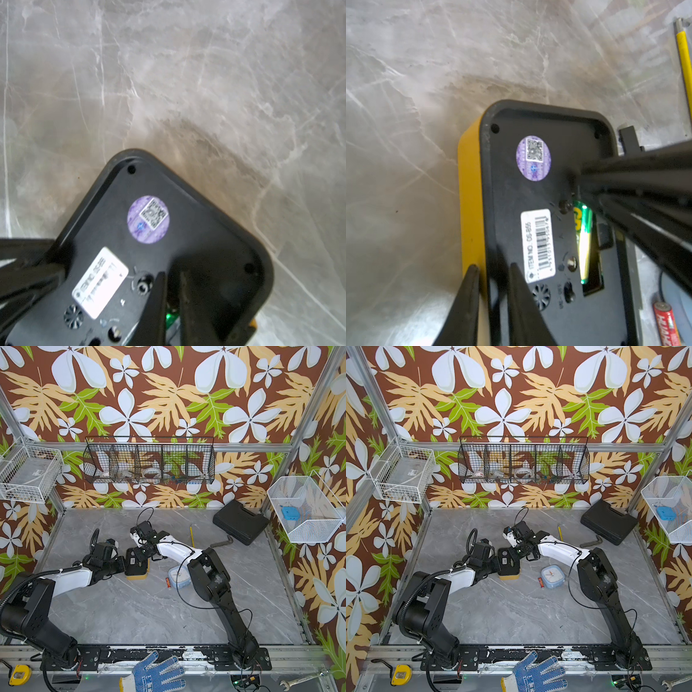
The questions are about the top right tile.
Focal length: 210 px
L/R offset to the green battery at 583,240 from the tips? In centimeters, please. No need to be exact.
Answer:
5 cm to the right
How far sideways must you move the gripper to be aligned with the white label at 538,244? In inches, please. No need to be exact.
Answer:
1 in to the right
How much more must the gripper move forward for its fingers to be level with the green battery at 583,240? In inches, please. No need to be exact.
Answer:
1 in
